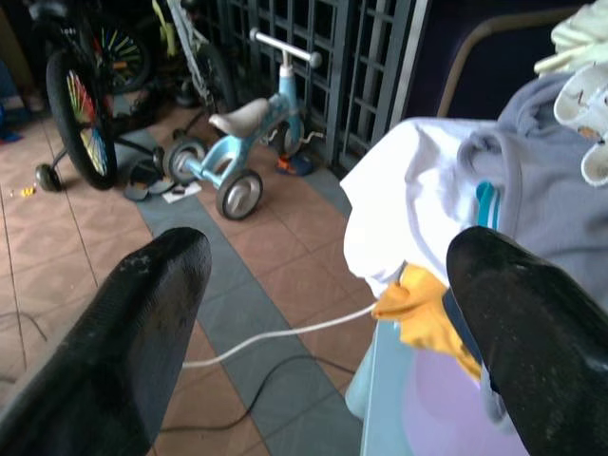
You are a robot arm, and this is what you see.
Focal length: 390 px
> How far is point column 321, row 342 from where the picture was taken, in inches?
~37.5 in.
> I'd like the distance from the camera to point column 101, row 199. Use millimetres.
~1299 mm.
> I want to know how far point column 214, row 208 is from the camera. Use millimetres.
~1290 mm.
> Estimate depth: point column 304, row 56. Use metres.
~1.184 m.
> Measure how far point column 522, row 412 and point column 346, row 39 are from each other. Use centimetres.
~127.4 cm.
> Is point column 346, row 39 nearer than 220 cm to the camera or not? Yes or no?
Yes.
